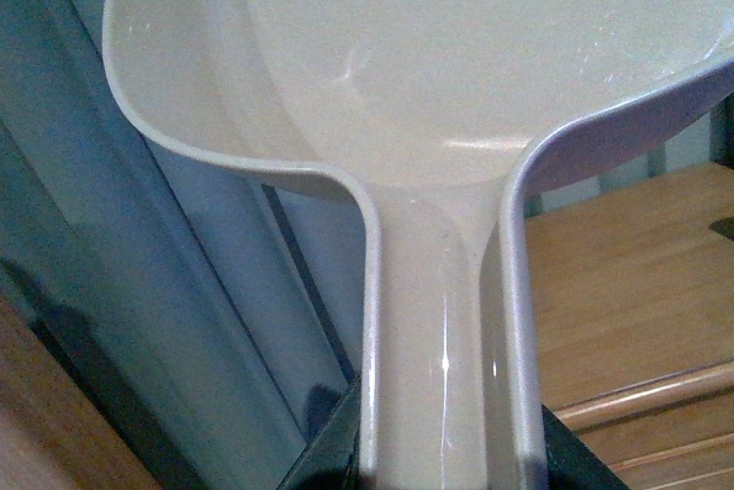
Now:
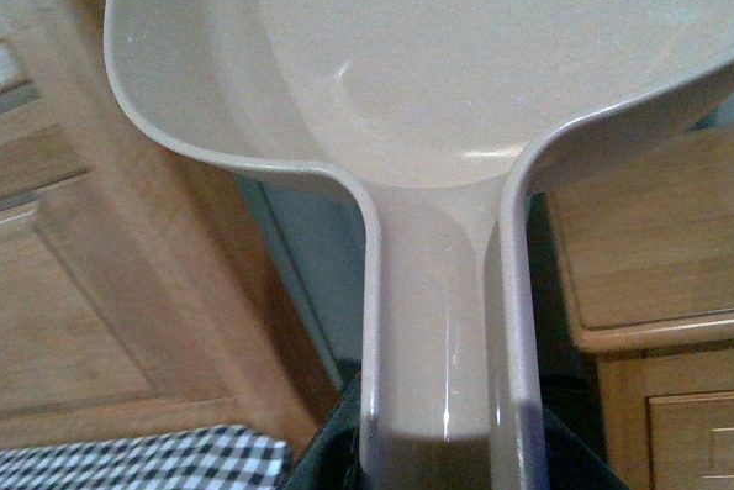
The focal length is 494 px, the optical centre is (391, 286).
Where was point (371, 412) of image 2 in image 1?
moved
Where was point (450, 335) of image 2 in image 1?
moved
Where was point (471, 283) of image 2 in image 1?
moved
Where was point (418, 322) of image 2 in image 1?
moved
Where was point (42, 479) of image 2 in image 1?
out of view
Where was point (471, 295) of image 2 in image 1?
moved
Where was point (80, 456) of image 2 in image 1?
out of view
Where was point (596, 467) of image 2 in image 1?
on the gripper
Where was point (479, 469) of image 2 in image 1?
on the gripper
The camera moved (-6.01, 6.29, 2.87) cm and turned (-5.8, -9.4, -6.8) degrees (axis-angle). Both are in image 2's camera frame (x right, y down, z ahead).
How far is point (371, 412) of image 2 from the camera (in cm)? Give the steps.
Match in image 1: it moved, so can't triangulate
Estimated depth ≈ 8.1 cm
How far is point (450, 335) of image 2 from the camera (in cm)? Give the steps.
Match in image 1: it moved, so can't triangulate
Estimated depth ≈ 9.8 cm
